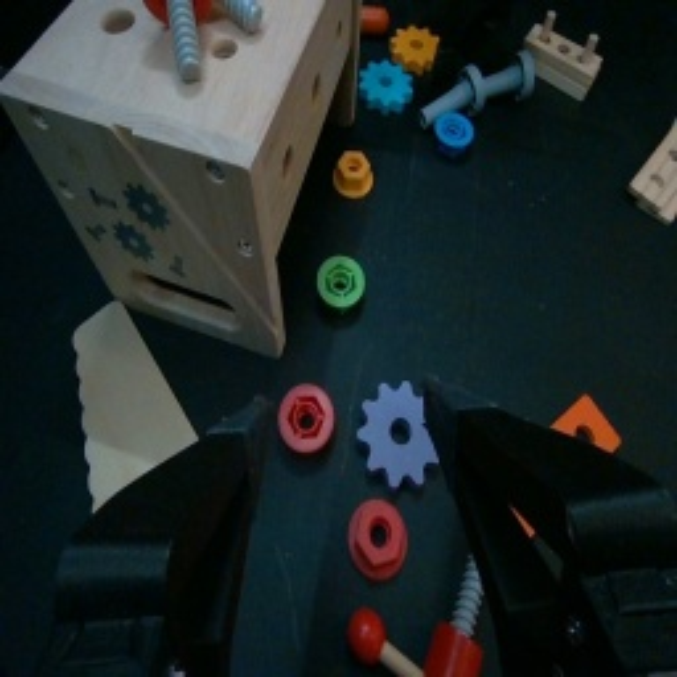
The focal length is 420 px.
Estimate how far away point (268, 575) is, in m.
0.217
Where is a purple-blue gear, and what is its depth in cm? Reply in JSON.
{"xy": [400, 435], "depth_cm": 24.7}
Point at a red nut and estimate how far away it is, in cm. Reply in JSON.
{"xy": [379, 540], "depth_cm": 22.4}
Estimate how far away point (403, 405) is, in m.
0.247
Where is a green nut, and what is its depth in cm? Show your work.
Pixel: (339, 278)
Opposite edges: (316, 282), (363, 282)
Size in the image = 363 - 316 = 47 px
Physical size ~ 3.1 cm
Depth = focal length * physical size / size in the image = 420 * 3.1 / 47 = 27.7 cm
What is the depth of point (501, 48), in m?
0.393
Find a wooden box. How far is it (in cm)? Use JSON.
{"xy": [186, 133], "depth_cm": 16.8}
